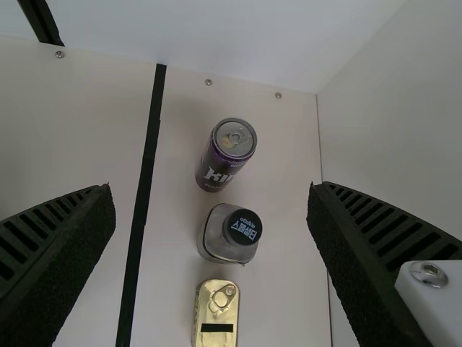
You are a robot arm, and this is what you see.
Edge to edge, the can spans 5.1 cm.
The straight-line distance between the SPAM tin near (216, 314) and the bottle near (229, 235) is 14.9 cm.
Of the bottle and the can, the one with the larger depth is the can.
